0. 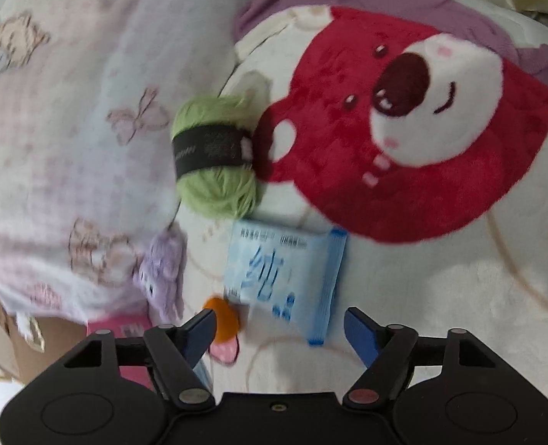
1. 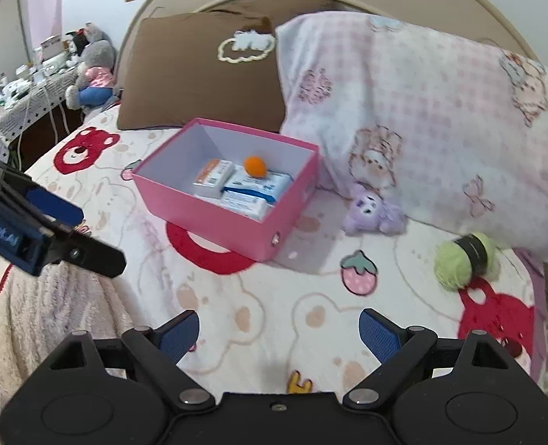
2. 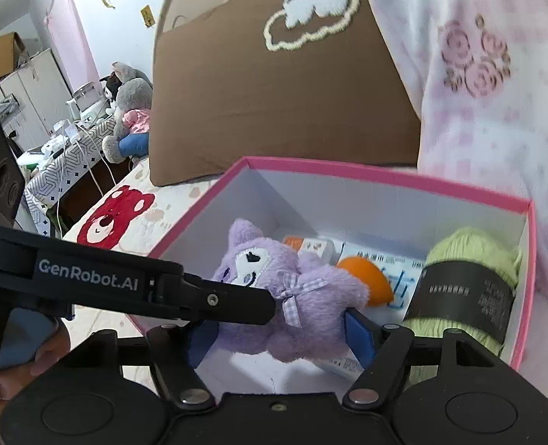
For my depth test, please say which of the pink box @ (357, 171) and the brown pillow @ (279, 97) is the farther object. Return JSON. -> {"result": "brown pillow"}
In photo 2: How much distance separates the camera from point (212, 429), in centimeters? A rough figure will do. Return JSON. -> {"result_cm": 4}
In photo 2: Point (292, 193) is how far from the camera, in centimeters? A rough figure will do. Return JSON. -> {"result_cm": 31}
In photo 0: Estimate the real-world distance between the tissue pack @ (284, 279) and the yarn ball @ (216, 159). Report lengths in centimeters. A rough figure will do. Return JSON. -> {"result_cm": 11}
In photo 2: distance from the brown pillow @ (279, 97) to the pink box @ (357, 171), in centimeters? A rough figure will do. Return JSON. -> {"result_cm": 20}
